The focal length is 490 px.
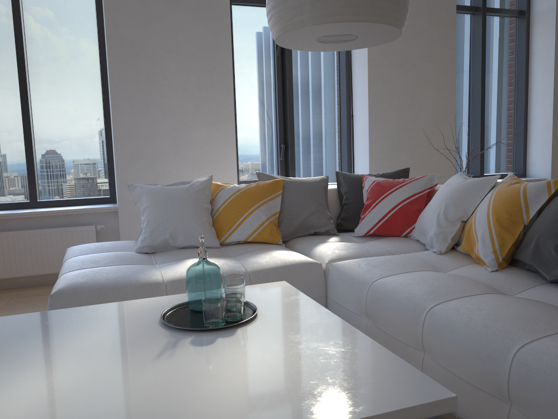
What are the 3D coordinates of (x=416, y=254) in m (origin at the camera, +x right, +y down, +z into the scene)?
(0.73, 0.24, 2.60)

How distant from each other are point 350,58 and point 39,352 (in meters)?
3.07

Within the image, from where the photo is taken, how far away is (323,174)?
5.06 meters

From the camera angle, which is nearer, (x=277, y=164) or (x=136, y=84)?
(x=136, y=84)

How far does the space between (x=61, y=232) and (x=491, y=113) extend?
4.73 metres

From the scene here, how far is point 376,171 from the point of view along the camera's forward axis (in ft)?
15.5

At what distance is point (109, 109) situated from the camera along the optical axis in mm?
4186

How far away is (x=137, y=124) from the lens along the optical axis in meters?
3.95

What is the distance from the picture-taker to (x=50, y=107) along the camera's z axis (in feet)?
13.6

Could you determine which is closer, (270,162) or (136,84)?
(136,84)

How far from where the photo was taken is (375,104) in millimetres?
4657

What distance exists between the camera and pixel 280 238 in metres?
3.05

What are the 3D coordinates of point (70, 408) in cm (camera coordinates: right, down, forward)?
(-46, 44, 109)

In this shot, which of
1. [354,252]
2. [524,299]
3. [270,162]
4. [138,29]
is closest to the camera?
[524,299]

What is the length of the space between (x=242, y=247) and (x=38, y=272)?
6.24 feet

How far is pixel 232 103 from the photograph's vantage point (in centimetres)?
419

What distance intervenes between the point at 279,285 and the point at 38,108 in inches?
123

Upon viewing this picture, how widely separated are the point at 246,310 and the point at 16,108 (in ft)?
10.9

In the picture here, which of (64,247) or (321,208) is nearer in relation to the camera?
(321,208)

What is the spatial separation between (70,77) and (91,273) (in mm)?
2431

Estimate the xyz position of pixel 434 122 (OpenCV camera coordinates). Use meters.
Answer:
(1.55, -0.86, 4.90)

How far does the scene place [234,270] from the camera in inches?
97.4

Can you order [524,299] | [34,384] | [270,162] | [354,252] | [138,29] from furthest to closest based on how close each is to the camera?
[270,162], [138,29], [354,252], [524,299], [34,384]
